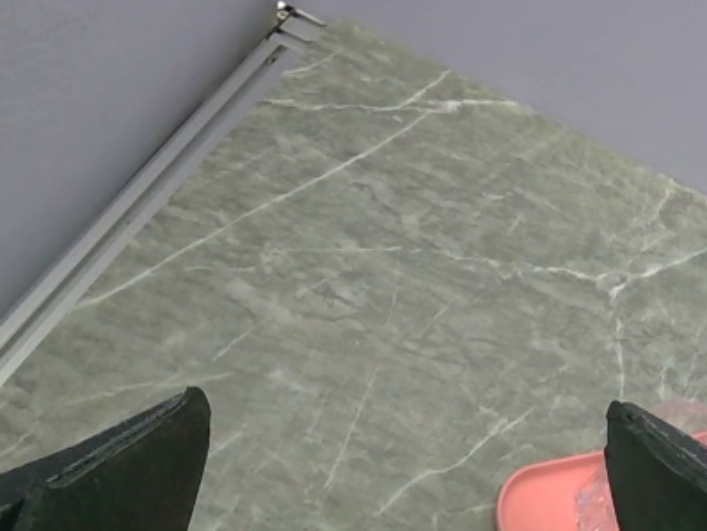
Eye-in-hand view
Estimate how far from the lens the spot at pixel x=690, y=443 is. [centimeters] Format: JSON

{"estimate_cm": 10.8}

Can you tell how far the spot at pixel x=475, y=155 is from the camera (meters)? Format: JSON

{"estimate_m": 0.587}

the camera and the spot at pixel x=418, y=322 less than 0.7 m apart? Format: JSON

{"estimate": true}

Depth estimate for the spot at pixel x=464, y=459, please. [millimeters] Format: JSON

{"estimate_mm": 427}

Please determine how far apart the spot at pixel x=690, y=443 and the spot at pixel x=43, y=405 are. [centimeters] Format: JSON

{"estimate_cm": 38.5}

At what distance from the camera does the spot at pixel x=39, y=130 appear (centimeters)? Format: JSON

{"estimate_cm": 44.5}

